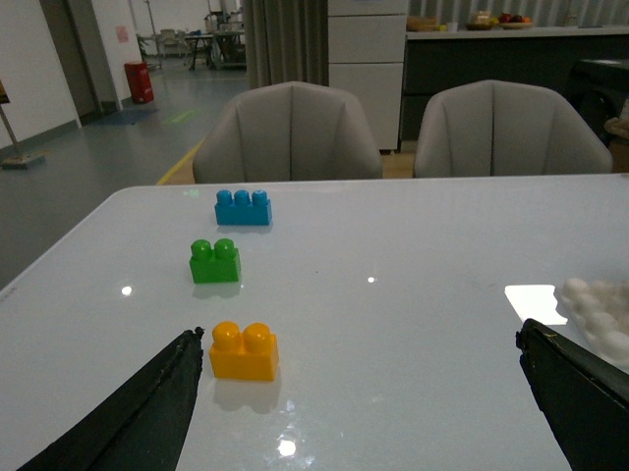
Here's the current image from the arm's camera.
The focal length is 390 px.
wrist camera: gripper needs up or down to point at the yellow block @ [243, 352]?
Answer: Down
How far should the hand move laterally to line up with the yellow block @ [243, 352]?
Answer: 0.079 meters left
How far in front of the tool tip does the yellow block @ [243, 352] sit along the tool axis, ignoring sideways offset?
Answer: Around 0.203 meters
